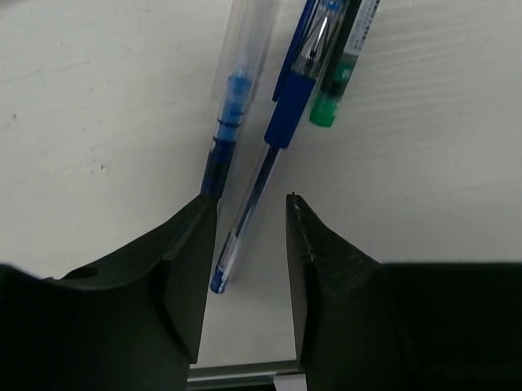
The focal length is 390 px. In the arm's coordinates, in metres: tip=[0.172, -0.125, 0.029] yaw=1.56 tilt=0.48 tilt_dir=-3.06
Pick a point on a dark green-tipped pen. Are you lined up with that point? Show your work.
Dark green-tipped pen: pixel (360, 15)
Spot straight below the gripper: (253, 180)
Error right in the image ≈ 0.037 m
Error up in the image ≈ 0.066 m
Image right, in the arm's axes = (cos(yaw), sin(yaw)) = (cos(1.56), sin(1.56)) = (0.011, 1.000)
Image up, in the arm's axes = (-sin(yaw), cos(yaw)) = (-1.000, 0.011)
Move = error right × image right + error up × image up = 0.037 × (0.011, 1.000) + 0.066 × (-1.000, 0.011) = (-0.066, 0.038) m
Goal = tip + move = (0.172, -0.125) + (-0.066, 0.038) = (0.106, -0.087) m
Length of the move = √((-0.066)² + 0.038²) = 0.076 m
Lined up (within 0.02 m)? 0.076 ≥ 0.02, so no
